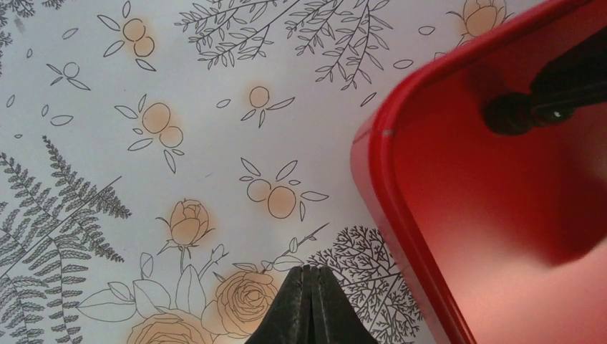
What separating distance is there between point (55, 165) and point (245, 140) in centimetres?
8.1

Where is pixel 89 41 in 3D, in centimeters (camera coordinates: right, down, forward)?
(-8.9, -5.3, 12.6)

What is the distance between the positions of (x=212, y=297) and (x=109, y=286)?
0.04m

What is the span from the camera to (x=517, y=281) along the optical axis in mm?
113

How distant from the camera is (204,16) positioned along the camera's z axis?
12.3cm

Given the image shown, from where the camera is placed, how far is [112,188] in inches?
4.98

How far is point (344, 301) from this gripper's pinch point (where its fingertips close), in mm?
29

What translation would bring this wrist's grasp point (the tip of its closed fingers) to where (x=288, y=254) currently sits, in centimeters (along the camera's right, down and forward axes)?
(-0.8, -0.2, 2.7)

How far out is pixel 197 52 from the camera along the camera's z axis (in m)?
0.12

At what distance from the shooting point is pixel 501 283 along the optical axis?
0.373 feet

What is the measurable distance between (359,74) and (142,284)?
0.12 m

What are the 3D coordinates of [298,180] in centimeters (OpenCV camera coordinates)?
(-0.2, 0.4, 12.2)

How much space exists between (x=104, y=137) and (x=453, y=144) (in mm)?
137

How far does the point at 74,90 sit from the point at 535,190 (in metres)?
0.18

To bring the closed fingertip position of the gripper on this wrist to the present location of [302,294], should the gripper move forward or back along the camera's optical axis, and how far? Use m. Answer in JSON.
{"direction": "back", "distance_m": 0.022}

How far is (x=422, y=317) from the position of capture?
11.9 cm

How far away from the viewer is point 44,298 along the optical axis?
0.423 feet

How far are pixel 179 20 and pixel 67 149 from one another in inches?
2.78

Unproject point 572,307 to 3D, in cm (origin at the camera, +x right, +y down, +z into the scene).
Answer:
(9.9, 5.0, 11.3)

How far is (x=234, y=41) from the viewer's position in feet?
0.40

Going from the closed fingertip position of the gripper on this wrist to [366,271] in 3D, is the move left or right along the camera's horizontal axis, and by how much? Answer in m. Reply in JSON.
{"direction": "right", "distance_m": 0.022}

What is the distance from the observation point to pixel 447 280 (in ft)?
0.38
